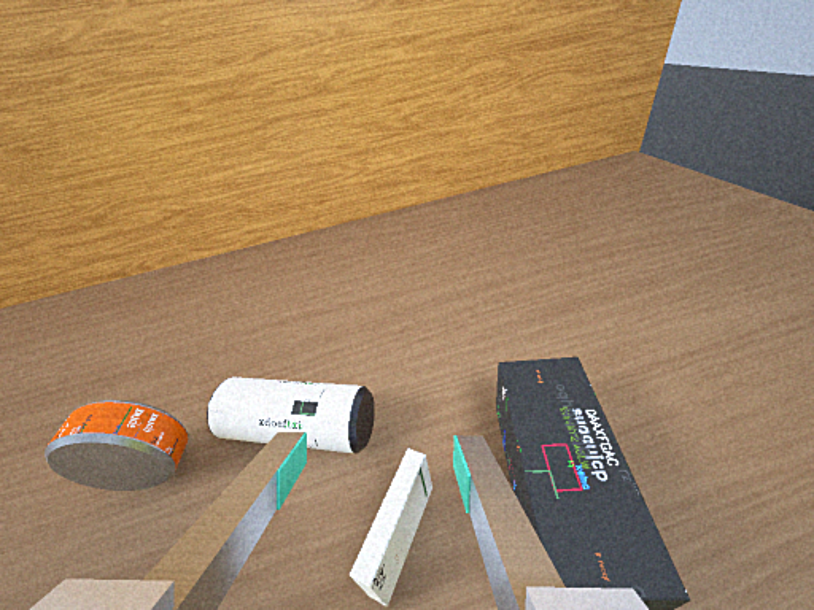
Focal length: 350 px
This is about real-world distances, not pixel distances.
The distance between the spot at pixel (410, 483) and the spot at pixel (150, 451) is 198 millimeters.
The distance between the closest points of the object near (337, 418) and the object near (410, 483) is 46 millimeters.
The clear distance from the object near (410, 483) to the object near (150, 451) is 176 millimeters.
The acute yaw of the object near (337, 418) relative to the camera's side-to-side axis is 10°.
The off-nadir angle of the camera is 50°.
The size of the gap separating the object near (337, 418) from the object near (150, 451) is 18 millimeters.
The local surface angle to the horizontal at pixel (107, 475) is 90°.
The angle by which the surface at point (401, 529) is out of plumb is 1°.
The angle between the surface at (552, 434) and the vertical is 90°.
